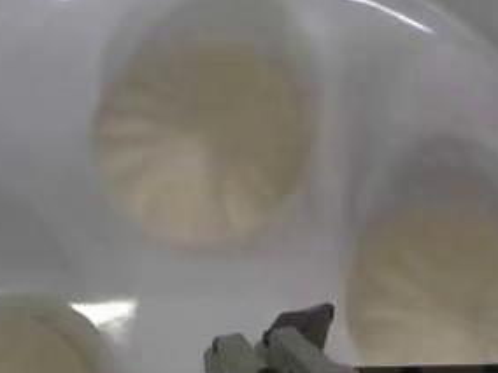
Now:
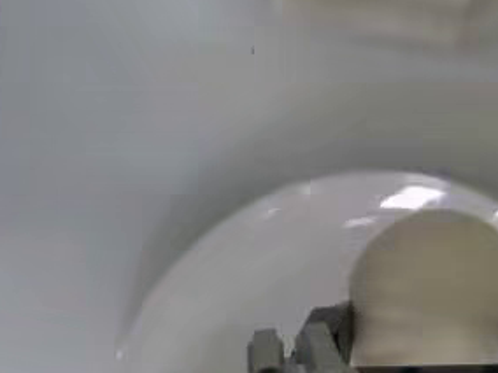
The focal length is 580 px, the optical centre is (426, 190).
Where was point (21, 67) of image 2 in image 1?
out of view
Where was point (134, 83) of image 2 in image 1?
out of view
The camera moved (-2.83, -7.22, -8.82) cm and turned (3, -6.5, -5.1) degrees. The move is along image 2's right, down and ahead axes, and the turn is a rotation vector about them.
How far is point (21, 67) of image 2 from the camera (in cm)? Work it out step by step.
Same point in image 1: out of view, so can't triangulate
Depth by eye ≈ 33.8 cm
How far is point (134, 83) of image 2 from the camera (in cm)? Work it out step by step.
Same point in image 1: out of view, so can't triangulate
Depth by eye ≈ 34.4 cm
